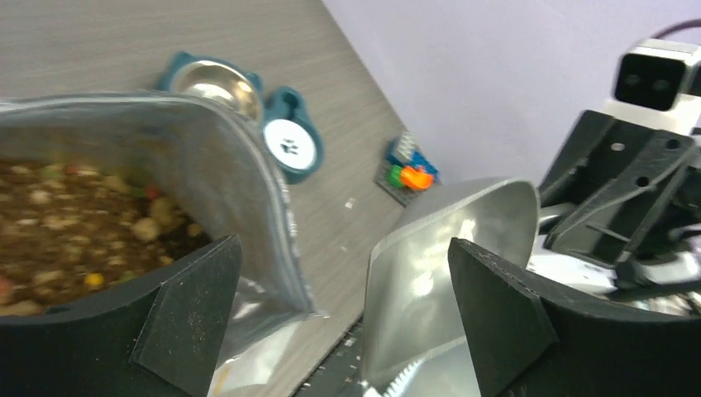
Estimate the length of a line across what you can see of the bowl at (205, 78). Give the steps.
Real size ≈ 11.2 cm
Edge pixels: (178, 70), (261, 101)
Apparent size = √((261 - 178)² + (101 - 70)²) = 89 px
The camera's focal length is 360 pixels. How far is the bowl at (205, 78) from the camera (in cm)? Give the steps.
Distance from the camera = focal length × real size / apparent size = 360 × 11.2 / 89 = 45.3 cm
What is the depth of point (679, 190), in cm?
28.4
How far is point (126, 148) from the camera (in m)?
0.30
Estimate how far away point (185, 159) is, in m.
0.26
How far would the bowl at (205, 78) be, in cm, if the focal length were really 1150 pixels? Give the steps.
Distance from the camera = focal length × real size / apparent size = 1150 × 11.2 / 89 = 144.7 cm
